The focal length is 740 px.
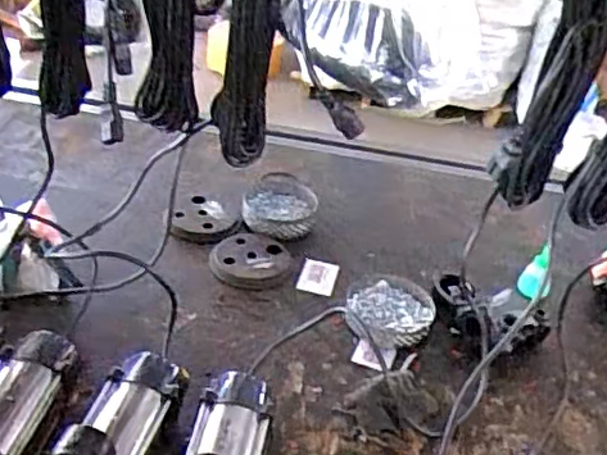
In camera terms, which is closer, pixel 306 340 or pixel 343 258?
pixel 306 340

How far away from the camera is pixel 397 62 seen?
75.6 centimetres

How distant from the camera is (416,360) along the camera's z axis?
1.058 m

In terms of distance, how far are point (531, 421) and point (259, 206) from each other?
578mm

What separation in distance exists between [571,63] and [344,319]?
19.84 inches

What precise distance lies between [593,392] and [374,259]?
39.4 centimetres

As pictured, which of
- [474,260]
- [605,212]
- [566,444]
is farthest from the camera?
[474,260]

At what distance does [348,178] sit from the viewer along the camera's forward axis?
4.777 feet

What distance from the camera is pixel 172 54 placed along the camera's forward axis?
0.835 metres

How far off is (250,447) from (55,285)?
404 millimetres

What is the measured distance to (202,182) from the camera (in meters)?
1.415

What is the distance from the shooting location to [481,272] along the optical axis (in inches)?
48.42

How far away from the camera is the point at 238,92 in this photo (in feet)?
2.784

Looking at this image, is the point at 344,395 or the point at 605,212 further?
the point at 344,395

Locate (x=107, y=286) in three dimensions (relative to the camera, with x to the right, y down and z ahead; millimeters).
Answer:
(-281, 85, 1049)

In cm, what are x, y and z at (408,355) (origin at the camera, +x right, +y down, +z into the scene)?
(15.1, 18.5, 106.5)

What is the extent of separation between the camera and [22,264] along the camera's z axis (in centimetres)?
106.1

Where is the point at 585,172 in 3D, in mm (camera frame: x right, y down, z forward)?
(316, -62, 830)

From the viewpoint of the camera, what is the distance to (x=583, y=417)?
1.022 m

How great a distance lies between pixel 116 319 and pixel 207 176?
1.429 ft

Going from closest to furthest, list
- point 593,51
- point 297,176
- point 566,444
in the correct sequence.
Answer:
point 593,51
point 566,444
point 297,176

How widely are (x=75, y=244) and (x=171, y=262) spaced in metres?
0.197

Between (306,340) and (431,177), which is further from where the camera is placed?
(431,177)
